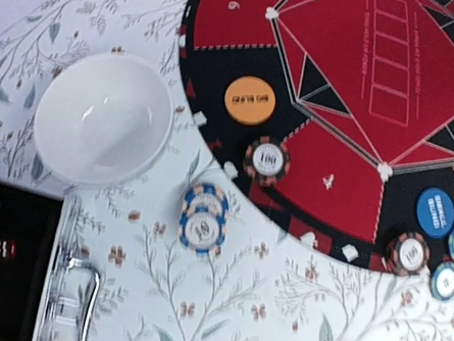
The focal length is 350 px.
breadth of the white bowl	4.6 inches
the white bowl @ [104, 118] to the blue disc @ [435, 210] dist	13.1 inches
